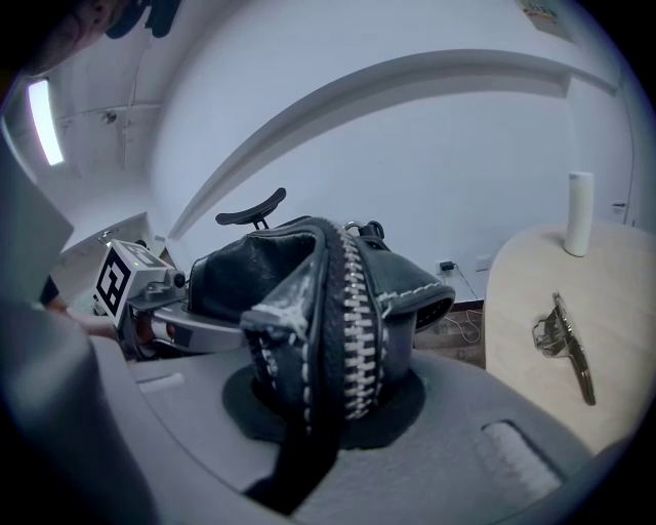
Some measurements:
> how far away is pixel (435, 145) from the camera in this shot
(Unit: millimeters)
529 millimeters.
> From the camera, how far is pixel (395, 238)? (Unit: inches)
32.6 inches.
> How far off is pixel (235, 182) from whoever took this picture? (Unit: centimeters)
105.8 centimeters.
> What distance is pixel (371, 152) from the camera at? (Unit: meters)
0.658 meters.
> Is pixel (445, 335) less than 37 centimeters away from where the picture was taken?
Nope.
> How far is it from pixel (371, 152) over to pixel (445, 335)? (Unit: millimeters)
1124 millimeters.
